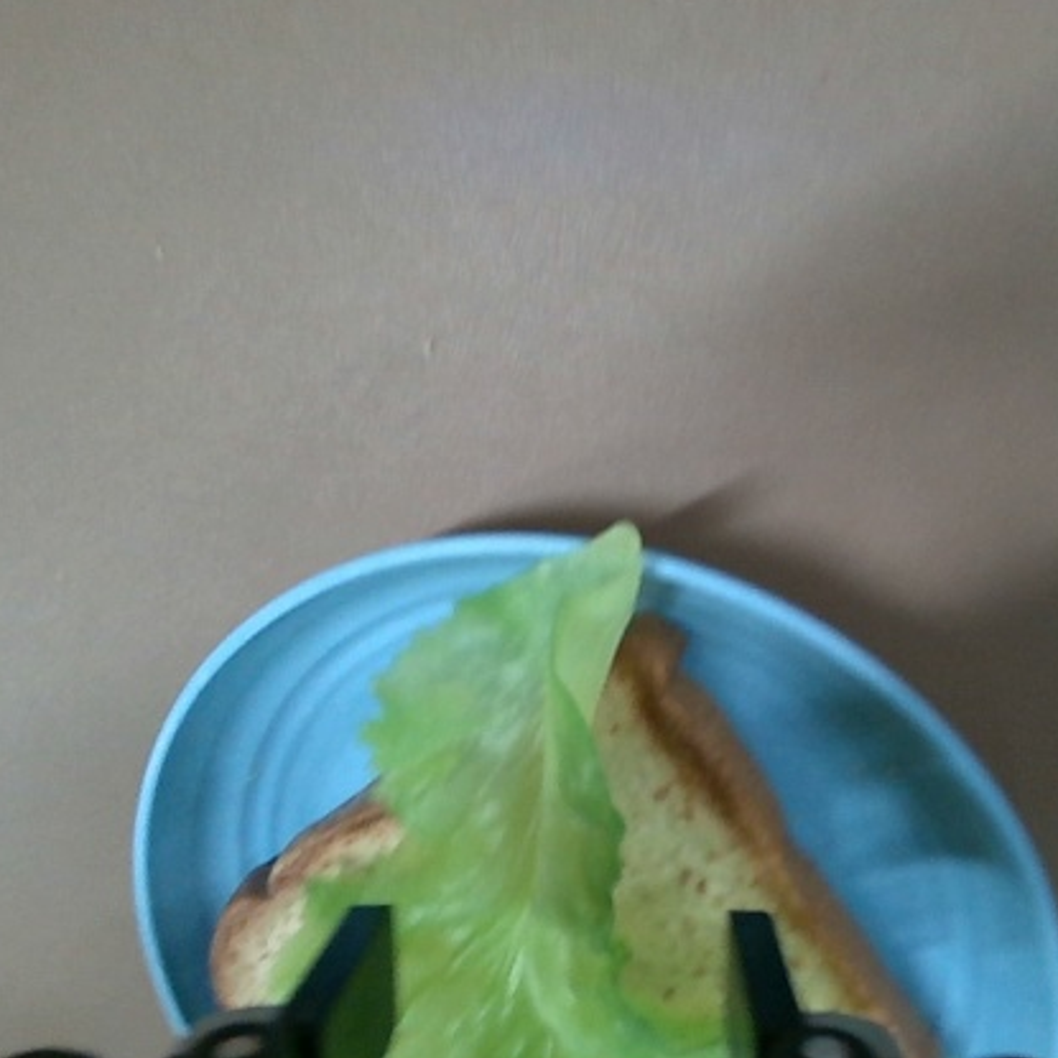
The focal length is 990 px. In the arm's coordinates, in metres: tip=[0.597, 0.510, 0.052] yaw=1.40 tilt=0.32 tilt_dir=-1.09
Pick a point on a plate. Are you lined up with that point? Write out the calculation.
Plate: pixel (893, 809)
Going straight down, the gripper lands at: (573, 947)
Offset right in the picture ≈ 0.051 m
Offset up in the picture ≈ 0.010 m
Picture right, in the arm's axes = (cos(yaw), sin(yaw)) = (cos(1.40), sin(1.40)) = (0.170, 0.985)
Picture up, in the arm's axes = (-sin(yaw), cos(yaw)) = (-0.985, 0.170)
Move = offset right × picture right + offset up × picture up = 0.051 × (0.170, 0.985) + 0.010 × (-0.985, 0.170) = (-0.001, 0.052) m
New position = tip + move = (0.597, 0.510) + (-0.001, 0.052) = (0.596, 0.562) m
Length of the move = √((-0.001)² + 0.052²) = 0.052 m
Lined up (within 0.02 m)? 0.052 ≥ 0.02, so no
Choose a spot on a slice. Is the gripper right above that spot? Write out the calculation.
Slice: pixel (707, 852)
Going straight down, the gripper lands at: (573, 947)
Offset right in the picture ≈ 0.018 m
Offset up in the picture ≈ 0.004 m
Picture right, in the arm's axes = (cos(yaw), sin(yaw)) = (cos(1.40), sin(1.40)) = (0.170, 0.985)
Picture up, in the arm's axes = (-sin(yaw), cos(yaw)) = (-0.985, 0.170)
Move = offset right × picture right + offset up × picture up = 0.018 × (0.170, 0.985) + 0.004 × (-0.985, 0.170) = (-0.001, 0.018) m
New position = tip + move = (0.597, 0.510) + (-0.001, 0.018) = (0.596, 0.528) m
Length of the move = √((-0.001)² + 0.018²) = 0.018 m
Lined up (within 0.02 m)? 0.018 < 0.02, so yes
